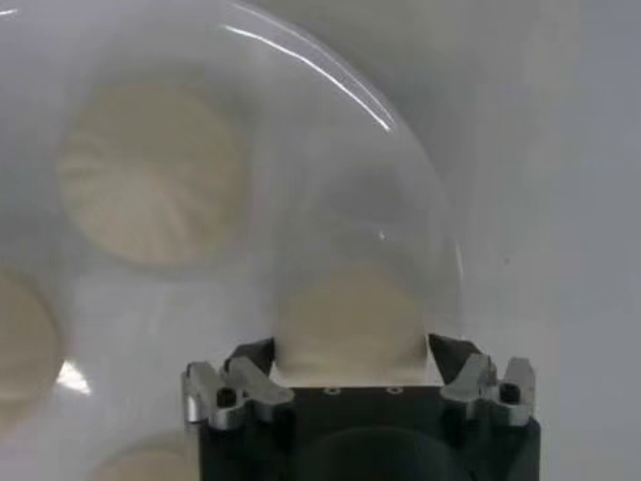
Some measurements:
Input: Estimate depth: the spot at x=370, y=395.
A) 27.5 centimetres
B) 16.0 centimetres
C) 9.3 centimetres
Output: B) 16.0 centimetres
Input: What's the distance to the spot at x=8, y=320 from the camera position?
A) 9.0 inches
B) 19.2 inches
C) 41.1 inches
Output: A) 9.0 inches
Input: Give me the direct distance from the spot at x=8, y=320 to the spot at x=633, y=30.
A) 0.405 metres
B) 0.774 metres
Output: A) 0.405 metres
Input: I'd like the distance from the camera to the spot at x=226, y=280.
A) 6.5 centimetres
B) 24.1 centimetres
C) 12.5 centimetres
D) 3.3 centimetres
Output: B) 24.1 centimetres
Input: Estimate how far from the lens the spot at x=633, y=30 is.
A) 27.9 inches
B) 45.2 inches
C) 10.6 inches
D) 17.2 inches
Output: C) 10.6 inches
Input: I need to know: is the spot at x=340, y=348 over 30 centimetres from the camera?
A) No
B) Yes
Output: A) No
